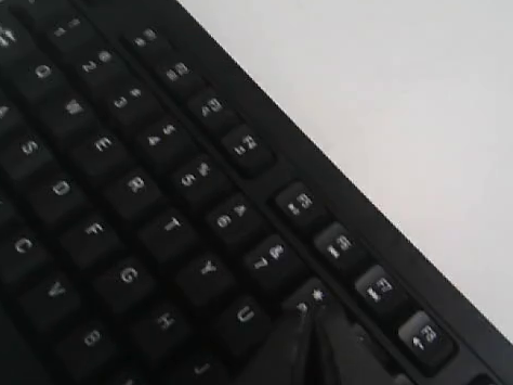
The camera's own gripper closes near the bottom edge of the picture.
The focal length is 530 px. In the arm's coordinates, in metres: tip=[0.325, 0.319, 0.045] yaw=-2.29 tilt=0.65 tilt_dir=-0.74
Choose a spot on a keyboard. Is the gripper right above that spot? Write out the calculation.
Keyboard: pixel (149, 214)
Where the gripper would land: (304, 377)
Error right in the picture ≈ -0.050 m
Error up in the picture ≈ 0.049 m
Picture right, in the arm's axes = (cos(yaw), sin(yaw)) = (cos(-2.29), sin(-2.29)) = (-0.659, -0.752)
Picture up, in the arm's axes = (-sin(yaw), cos(yaw)) = (0.752, -0.659)
Move = error right × picture right + error up × picture up = -0.050 × (-0.659, -0.752) + 0.049 × (0.752, -0.659) = (0.070, 0.005) m
Target = tip + move = (0.325, 0.319) + (0.070, 0.005) = (0.395, 0.324) m
Length of the move = √(0.070² + 0.005²) = 0.070 m
Lined up (within 0.02 m)? 0.070 ≥ 0.02, so no
